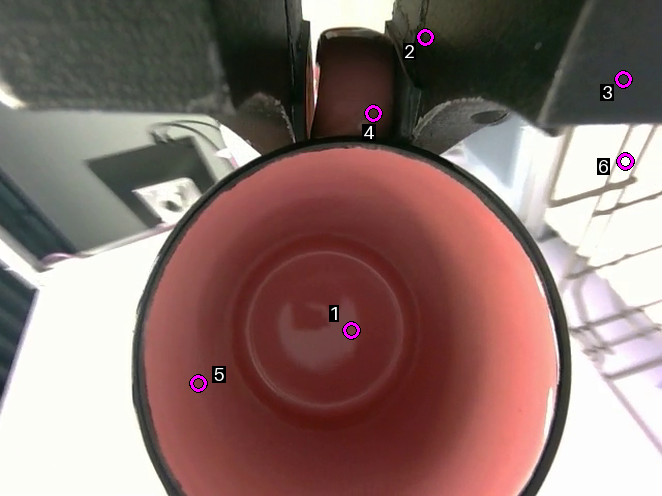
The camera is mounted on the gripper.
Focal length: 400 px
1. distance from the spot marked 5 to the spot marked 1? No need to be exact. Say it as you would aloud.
six centimetres
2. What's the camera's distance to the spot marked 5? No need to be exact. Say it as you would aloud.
ten centimetres
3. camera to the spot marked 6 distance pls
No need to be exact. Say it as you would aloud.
thirty centimetres
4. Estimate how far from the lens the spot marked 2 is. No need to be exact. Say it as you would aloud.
eight centimetres
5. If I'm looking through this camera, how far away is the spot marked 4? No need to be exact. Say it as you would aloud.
ten centimetres
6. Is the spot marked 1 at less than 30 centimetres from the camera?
yes
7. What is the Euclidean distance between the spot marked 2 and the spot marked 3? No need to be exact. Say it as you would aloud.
five centimetres
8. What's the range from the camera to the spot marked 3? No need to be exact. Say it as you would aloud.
four centimetres
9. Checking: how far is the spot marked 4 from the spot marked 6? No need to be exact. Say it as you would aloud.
twenty-nine centimetres
